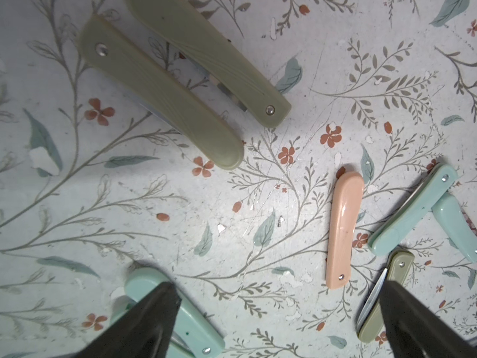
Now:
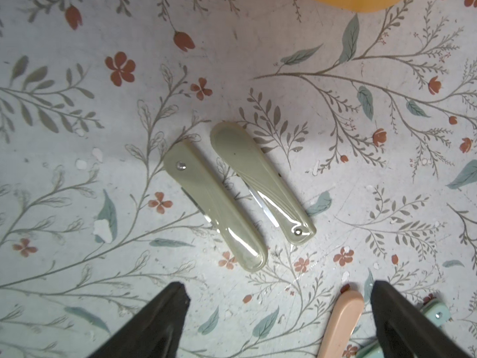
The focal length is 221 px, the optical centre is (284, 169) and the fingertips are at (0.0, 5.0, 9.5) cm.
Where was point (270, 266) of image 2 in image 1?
[252, 164]
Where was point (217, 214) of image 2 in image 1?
[171, 109]
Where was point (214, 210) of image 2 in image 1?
[166, 105]
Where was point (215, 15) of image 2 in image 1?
out of view
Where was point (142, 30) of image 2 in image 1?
out of view
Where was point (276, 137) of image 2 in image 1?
out of view
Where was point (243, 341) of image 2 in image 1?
[246, 254]
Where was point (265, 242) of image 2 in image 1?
[237, 136]
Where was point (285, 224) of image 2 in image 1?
[255, 106]
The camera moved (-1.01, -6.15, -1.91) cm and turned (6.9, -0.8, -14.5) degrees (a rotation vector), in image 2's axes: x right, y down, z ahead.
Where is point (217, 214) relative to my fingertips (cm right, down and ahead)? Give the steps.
Match in image 1: (171, 109)
Lens distortion: small
Corrected for the turn = (171, 109) rotated by (-6.9, 0.8, 14.5) degrees = (193, 112)
Disparity in y = 112 − 214 = -102 px
Pixels from centre = 112 − 169 = -57 px
Depth = (focal length × move down − pixels from centre × move ahead) / disparity = (221 × (-6.15) − (-57) × (-1.91)) / (-102) = (-1359.15 − 108.87) / (-102) = -1468.02 / (-102) = 14.4 cm
Right of the camera = (x − centre x) × depth / focal length = (217 − 284) × 14.4 / 221 = -4.4 cm
Down from the camera = (y − centre y) × depth / focal length = (214 − 169) × 14.4 / 221 = 2.9 cm
From the fingertips = (right, down, depth) − fingertips = (-4.4, 2.9, 14.4) − (0.0, 5.0, 9.5) = (-4.4, -2.1, 4.9) cm
Is that point where the fingertips would close? no
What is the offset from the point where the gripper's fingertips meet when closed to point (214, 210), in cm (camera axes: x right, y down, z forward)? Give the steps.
Match in image 1: (166, 105)
Lens distortion: small
Corrected for the turn = (166, 105) rotated by (-6.9, 0.8, 14.5) degrees = (189, 107)
Disparity in y = 107 − 210 = -103 px
Pixels from centre = 107 − 169 = -62 px
Depth = (focal length × move down − pixels from centre × move ahead) / disparity = (221 × (-6.15) − (-62) × (-1.91)) / (-103) = (-1359.15 − 118.42) / (-103) = -1477.57 / (-103) = 14.3 cm
Right of the camera ≈ -4.6 cm
Down from the camera ≈ 2.5 cm
From the fingertips = (right, down, depth) − fingertips = (-4.6, 2.5, 14.3) − (0.0, 5.0, 9.5) = (-4.6, -2.5, 4.8) cm
Is that point where the fingertips would close? no
